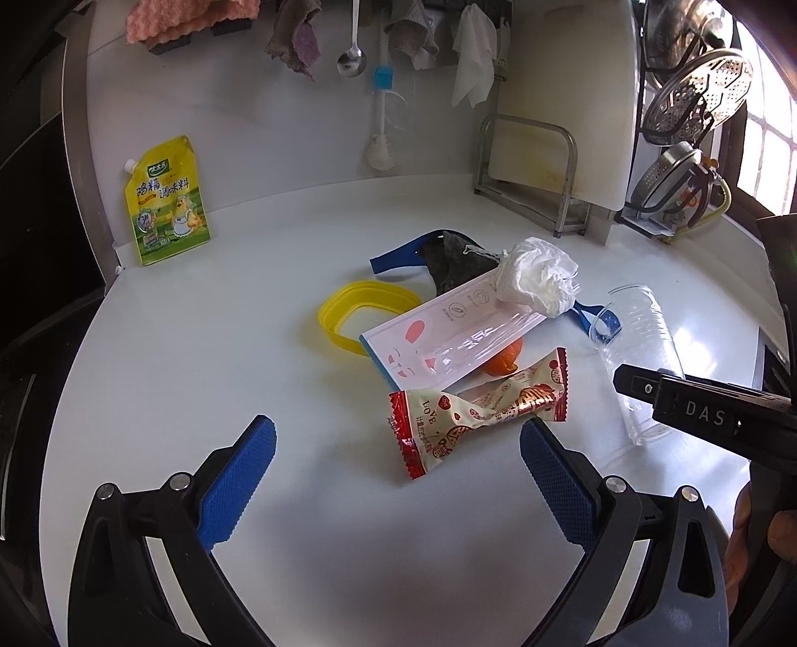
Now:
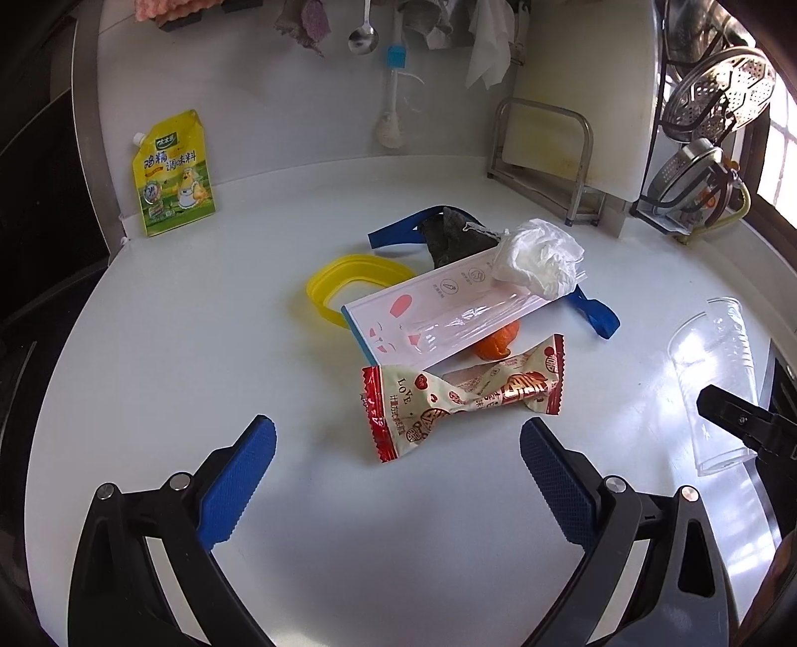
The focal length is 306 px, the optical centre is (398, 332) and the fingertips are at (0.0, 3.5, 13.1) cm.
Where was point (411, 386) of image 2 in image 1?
[435, 407]
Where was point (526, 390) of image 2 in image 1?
[537, 401]
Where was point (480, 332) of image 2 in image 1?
[489, 351]
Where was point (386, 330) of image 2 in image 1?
[404, 355]
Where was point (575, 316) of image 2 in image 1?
[574, 329]
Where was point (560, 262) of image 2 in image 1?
[559, 281]
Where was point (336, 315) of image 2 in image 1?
[350, 342]
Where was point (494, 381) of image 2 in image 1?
[507, 396]
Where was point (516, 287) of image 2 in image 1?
[519, 306]
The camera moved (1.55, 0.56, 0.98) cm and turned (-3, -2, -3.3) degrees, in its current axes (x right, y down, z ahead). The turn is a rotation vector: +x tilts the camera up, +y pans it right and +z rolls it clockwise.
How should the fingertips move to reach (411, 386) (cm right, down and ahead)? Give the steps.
Match in image 1: (435, 407)
Lens distortion: small
Without the rotation = (435, 407) rotated by (3, 2, 3.3) degrees = (441, 393)
Parallax in x = 441 − 411 = 30 px
Pixels from centre = 441 − 398 = 43 px
Depth = (focal length × move right − pixels from centre × move ahead) / parallax = (306 × 1.55 − 43 × 0.98) / 30 = (474.3 − 42.14) / 30 = 432.16 / 30 = 14.4 cm
Right of the camera = (x − centre x) × depth / focal length = (411 − 398) × 14.4 / 306 = 0.6 cm
Down from the camera = (y − centre y) × depth / focal length = (386 − 332) × 14.4 / 306 = 2.5 cm
Offset = (right, down, depth) − fingertips = (0.6, 2.5, 14.4) − (0.0, 3.5, 13.1) = (0.6, -1.0, 1.3) cm
Would closing now pinch that exact spot? no
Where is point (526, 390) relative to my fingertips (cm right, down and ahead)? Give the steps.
Match in image 1: (537, 401)
Lens distortion: too large to triangulate
Depth by eye ≈ 14.0 cm
Right of the camera ≈ 6.3 cm
Down from the camera ≈ 2.8 cm
Offset = (right, down, depth) − fingertips = (6.3, 2.8, 14.0) − (0.0, 3.5, 13.1) = (6.3, -0.7, 0.9) cm
Would closing now pinch that exact spot? no
